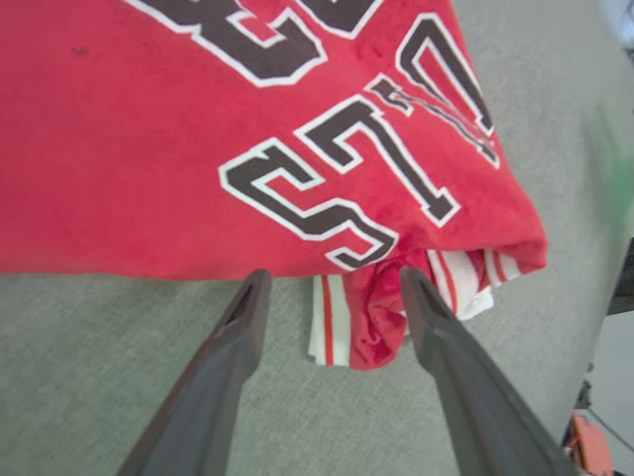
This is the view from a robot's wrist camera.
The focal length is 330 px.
the spot at pixel column 374, row 281 vs the spot at pixel column 553, row 92 closest ... spot at pixel column 374, row 281
sensor-to-spot at pixel column 612, row 250 distance (centimetres) ... 28.6
real distance the spot at pixel column 493, row 314 to the spot at pixel column 612, row 250 (centimetres) ... 18.8
distance the spot at pixel column 374, row 281 to the spot at pixel column 553, row 92 (centimetres) ... 25.9
